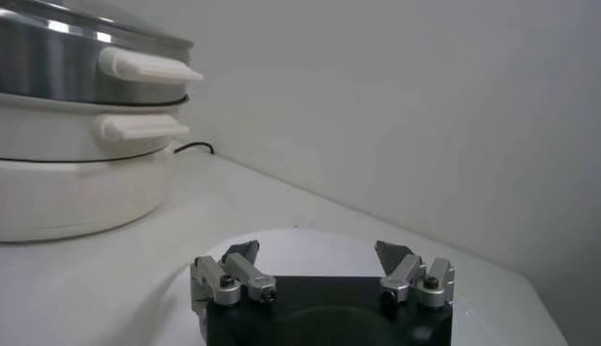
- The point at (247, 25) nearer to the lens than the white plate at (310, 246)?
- no
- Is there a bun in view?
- no
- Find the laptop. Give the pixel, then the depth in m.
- not in this picture
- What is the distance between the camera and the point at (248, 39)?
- 0.613 m
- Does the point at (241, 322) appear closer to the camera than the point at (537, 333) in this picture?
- yes
